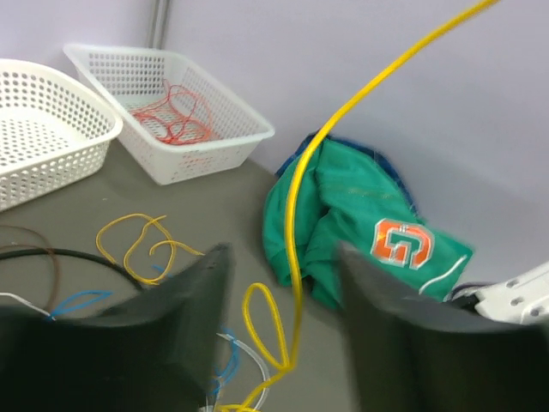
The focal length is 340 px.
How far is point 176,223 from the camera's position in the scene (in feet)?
1.705

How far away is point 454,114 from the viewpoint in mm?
575

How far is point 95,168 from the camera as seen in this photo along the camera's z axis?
1.700 ft

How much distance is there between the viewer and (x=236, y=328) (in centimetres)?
42.6

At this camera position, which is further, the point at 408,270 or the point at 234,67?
the point at 234,67

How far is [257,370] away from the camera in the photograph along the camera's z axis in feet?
1.298

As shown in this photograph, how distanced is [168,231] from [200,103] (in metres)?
0.366

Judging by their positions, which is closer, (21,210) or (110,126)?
(21,210)

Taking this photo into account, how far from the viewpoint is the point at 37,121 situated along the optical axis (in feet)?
1.854

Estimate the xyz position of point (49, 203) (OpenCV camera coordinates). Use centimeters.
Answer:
(-31.6, -0.4, 45.7)

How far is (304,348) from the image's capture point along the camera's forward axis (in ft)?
1.449

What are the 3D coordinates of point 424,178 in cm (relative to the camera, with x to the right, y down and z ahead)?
(28.1, -5.3, 64.5)

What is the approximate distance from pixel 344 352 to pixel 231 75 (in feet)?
1.942

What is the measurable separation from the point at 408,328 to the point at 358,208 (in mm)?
434

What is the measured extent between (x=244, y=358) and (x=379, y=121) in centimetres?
47.8

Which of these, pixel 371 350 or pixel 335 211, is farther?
pixel 335 211

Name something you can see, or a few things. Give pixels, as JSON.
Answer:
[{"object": "taut yellow cable", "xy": [293, 191]}]

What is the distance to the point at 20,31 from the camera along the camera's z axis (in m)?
0.529
